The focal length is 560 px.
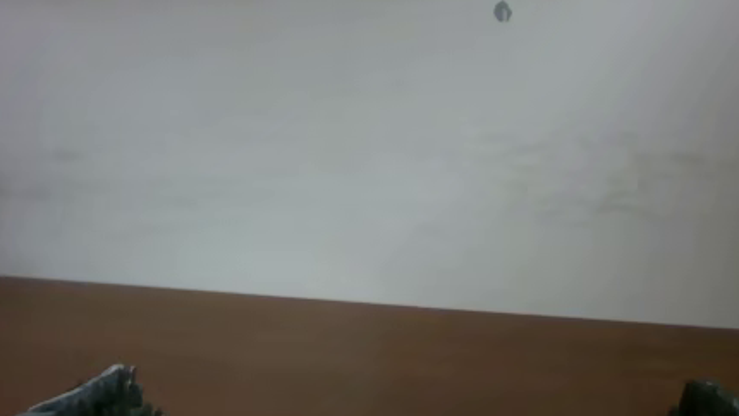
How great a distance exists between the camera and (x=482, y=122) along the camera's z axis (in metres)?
0.589

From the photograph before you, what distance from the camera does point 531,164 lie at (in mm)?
588

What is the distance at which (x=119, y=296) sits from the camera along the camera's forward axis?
72.4cm

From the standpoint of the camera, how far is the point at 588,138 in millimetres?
565

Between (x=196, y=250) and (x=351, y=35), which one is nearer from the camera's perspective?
(x=351, y=35)

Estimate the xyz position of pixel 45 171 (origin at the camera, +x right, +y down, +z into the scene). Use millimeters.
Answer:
(-414, -48, 746)

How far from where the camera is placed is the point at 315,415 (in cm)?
47.5

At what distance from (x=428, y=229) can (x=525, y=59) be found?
0.214 meters

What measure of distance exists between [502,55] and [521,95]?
0.149 feet

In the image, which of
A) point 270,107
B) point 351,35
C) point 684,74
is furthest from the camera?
point 270,107

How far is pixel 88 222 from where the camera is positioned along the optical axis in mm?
751

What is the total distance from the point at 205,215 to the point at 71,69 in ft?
0.781

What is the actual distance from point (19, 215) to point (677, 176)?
0.815 m

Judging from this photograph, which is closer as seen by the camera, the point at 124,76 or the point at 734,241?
the point at 734,241

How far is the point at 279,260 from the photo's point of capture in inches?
27.38

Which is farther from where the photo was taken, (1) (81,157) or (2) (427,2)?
(1) (81,157)

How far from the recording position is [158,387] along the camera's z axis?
1.727ft

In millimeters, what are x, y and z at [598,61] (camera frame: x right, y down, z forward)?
(232, -149, 543)

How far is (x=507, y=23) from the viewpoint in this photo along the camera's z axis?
556mm

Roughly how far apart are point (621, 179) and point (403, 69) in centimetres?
25.9

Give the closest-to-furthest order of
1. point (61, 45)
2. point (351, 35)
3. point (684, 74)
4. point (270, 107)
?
point (684, 74), point (351, 35), point (270, 107), point (61, 45)

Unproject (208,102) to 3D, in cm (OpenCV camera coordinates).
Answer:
(-18.5, -12.4, 66.3)

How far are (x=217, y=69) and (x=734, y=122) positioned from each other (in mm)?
556
